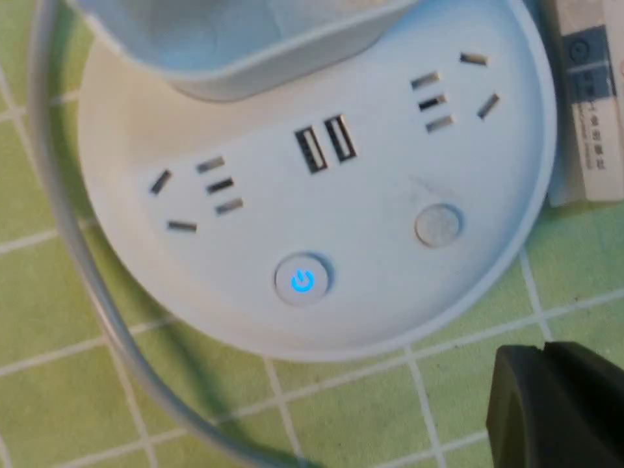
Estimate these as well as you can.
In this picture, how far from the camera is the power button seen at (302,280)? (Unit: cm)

Its depth is about 16.9cm.

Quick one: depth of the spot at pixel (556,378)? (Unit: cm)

The spot at pixel (556,378) sits about 10.1cm away.

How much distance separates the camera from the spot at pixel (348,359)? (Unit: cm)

18.4cm from the camera.

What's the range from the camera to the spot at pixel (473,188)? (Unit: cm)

I'd estimate 17.0cm.

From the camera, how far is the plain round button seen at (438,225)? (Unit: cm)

Depth: 17.0cm.

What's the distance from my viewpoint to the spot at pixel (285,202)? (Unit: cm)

Roughly 16.6cm.

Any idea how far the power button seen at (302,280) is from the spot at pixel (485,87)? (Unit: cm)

The distance is about 7.5cm.

